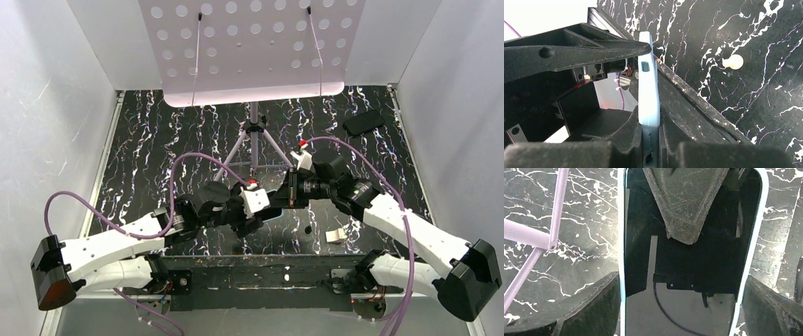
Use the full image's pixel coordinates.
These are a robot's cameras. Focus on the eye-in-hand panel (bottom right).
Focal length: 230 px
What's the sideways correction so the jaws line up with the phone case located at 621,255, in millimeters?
left by 34

